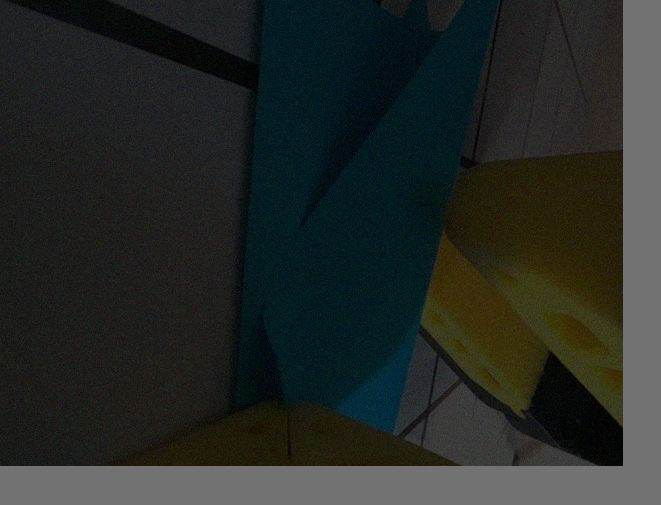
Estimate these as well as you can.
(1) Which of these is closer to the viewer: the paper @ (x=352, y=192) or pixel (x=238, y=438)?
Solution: pixel (x=238, y=438)
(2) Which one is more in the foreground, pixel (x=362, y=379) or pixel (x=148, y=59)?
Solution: pixel (x=148, y=59)
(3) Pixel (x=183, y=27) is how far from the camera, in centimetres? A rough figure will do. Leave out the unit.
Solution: 7
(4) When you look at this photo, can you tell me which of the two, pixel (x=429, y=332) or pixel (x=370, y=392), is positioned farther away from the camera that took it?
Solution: pixel (x=429, y=332)
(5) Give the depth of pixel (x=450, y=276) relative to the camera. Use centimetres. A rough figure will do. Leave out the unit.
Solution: 13
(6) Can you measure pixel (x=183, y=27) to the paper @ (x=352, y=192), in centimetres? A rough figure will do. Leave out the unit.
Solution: 5
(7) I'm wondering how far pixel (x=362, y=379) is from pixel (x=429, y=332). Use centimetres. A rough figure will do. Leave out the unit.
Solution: 4
